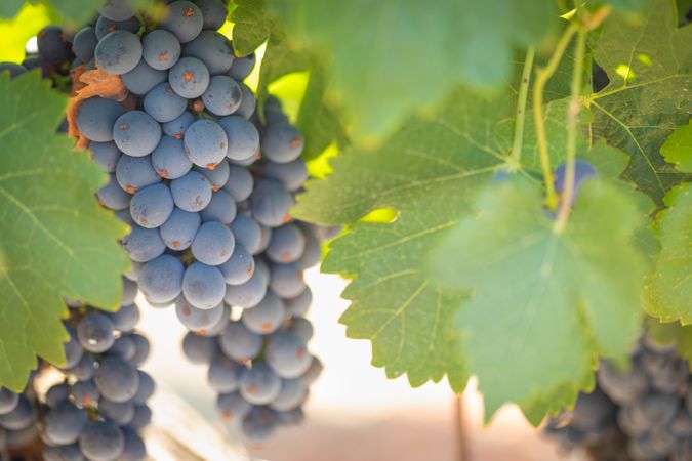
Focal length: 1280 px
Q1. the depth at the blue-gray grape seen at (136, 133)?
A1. Somewhere near 414 millimetres.

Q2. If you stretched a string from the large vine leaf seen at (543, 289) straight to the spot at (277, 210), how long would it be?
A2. It's about 144 millimetres.

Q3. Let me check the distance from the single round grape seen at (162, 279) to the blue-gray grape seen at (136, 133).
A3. The distance is about 50 millimetres.

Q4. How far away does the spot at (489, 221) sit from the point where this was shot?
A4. The depth is 340 millimetres.

